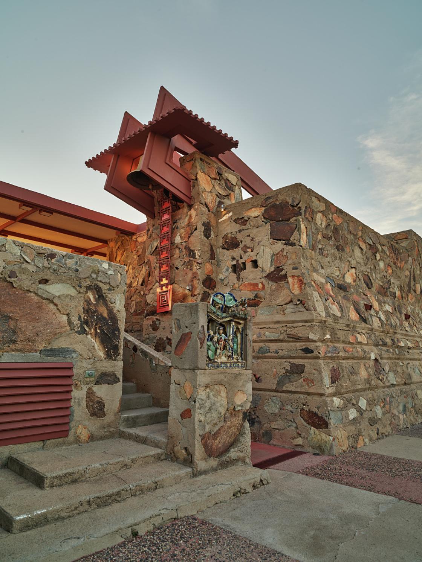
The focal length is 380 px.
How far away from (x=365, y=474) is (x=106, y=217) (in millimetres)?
7111

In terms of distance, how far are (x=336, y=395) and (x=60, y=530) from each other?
148 inches

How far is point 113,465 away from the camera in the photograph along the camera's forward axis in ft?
10.3

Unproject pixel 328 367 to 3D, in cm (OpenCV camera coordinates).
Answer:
(156, 115, 505)

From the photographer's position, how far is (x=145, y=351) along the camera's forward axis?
5.27 metres

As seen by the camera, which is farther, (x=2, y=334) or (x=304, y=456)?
(x=304, y=456)

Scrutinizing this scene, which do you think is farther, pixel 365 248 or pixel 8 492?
pixel 365 248

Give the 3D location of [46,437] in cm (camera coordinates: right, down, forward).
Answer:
(-154, 147, 356)

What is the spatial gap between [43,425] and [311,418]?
314cm

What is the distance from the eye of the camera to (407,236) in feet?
31.8

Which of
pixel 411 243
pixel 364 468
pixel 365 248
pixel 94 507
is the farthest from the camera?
pixel 411 243

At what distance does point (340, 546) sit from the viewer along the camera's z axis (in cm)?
237

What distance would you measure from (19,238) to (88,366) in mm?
7092

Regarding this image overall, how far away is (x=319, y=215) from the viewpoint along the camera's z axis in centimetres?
615

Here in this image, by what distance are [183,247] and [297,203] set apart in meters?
2.26

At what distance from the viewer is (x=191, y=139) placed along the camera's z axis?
24.3ft

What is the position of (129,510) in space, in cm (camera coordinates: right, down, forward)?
(-55, 155, 256)

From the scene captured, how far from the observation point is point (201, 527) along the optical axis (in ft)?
8.31

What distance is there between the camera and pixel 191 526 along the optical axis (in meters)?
2.54

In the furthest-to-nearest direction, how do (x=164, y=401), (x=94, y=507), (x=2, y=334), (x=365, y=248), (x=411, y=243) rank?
(x=411, y=243) → (x=365, y=248) → (x=164, y=401) → (x=2, y=334) → (x=94, y=507)

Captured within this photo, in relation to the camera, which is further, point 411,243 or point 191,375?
point 411,243

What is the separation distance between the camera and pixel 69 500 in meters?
2.54

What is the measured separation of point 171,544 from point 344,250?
216 inches
